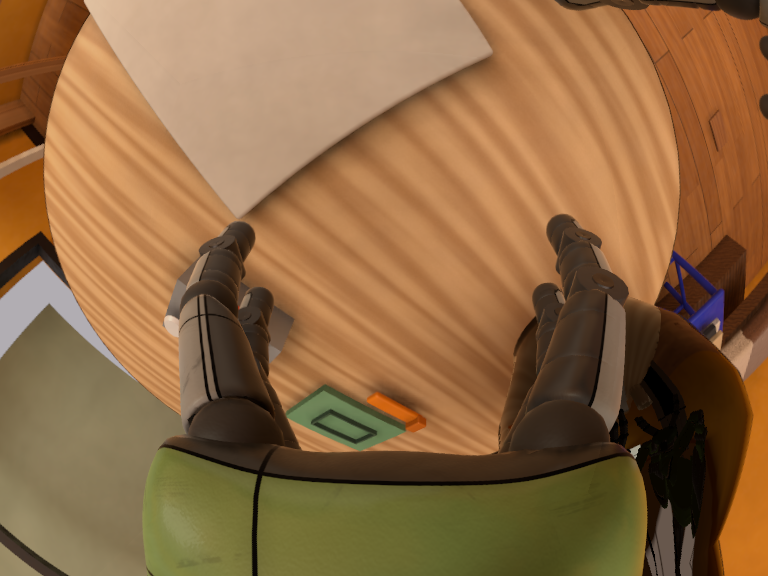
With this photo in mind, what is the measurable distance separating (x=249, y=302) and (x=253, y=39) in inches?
7.96

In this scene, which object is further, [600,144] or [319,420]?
[319,420]

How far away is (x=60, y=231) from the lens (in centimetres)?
27.6

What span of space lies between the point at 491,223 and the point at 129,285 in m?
0.474

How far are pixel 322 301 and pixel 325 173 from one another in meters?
0.139

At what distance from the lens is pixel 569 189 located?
0.766 feet

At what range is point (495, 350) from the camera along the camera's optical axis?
1.159ft

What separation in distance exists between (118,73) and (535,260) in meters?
0.487

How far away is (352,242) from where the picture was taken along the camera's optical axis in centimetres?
28.0

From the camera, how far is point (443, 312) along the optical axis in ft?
1.057

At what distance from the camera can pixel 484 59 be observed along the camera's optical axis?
179 millimetres

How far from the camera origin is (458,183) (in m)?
0.242

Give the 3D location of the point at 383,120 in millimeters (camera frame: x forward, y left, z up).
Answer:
(215, 0, 133)

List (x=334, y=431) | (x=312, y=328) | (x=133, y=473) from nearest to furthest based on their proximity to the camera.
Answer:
(x=312, y=328) → (x=334, y=431) → (x=133, y=473)

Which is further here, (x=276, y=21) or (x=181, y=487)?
(x=276, y=21)

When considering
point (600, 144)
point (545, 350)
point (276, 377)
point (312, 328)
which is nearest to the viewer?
point (545, 350)

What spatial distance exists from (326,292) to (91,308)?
0.478m

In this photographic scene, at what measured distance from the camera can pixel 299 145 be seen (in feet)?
0.699

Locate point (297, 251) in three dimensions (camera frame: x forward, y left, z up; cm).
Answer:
(28.8, 8.5, 3.6)

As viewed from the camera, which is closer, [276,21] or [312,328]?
[276,21]

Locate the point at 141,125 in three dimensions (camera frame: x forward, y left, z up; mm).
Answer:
(207, 249, 167)

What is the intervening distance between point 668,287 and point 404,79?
1767mm

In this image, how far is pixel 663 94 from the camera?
6.26 inches
